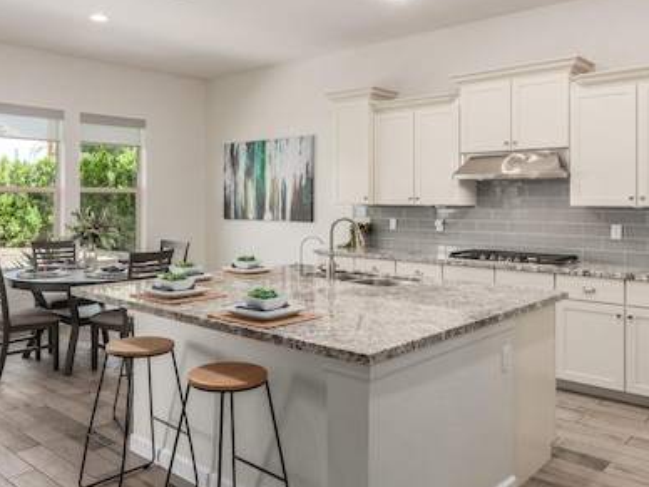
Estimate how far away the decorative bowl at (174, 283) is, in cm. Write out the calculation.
Endpoints: (154, 282), (195, 282)
Real size ≈ 19.2 cm
Apparent size = 195 − 154 = 41 px
Focal length ≈ 620 px
Distance from the camera = focal length × real size ÷ apparent size = 620 × 19.2 ÷ 41 = 290.3 cm
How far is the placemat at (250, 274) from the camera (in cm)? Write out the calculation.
Endpoints: (218, 273), (280, 273)
Real size ≈ 36.7 cm
Apparent size = 280 − 218 = 62 px
Distance from the camera = focal length × real size ÷ apparent size = 620 × 36.7 ÷ 62 = 367.0 cm
